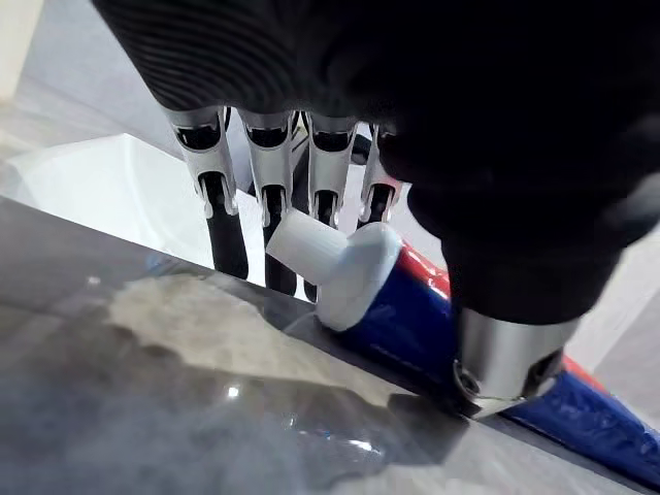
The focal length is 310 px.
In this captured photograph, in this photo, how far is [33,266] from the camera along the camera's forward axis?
0.227ft

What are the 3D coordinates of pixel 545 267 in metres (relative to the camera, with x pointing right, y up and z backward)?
(0.037, -0.002, -0.055)

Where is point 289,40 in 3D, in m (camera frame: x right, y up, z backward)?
(-0.008, 0.037, -0.052)

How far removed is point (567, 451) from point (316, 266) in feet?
0.34

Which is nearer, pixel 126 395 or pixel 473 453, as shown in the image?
pixel 126 395

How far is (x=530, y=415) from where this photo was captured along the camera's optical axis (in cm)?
9.8

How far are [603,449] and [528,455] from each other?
3.9 centimetres

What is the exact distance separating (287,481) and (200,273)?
6.1 centimetres

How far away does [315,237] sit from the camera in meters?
0.11

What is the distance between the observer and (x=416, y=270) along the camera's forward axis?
0.10 meters

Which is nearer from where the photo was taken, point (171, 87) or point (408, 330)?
point (171, 87)

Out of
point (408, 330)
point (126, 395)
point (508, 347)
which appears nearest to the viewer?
point (126, 395)

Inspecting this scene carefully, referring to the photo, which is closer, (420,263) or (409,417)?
(409,417)

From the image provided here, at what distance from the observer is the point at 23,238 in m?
0.08

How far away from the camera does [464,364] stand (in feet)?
0.27

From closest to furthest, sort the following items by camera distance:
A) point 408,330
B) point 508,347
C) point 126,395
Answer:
1. point 126,395
2. point 508,347
3. point 408,330

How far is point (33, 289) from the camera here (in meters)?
0.06

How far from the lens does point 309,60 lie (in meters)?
0.06

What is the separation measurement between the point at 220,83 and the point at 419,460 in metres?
0.09

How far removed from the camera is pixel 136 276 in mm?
77

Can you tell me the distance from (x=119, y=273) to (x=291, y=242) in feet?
0.16

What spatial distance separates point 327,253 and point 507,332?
0.06 meters

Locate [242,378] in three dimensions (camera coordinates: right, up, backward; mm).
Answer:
(-20, -25, -64)
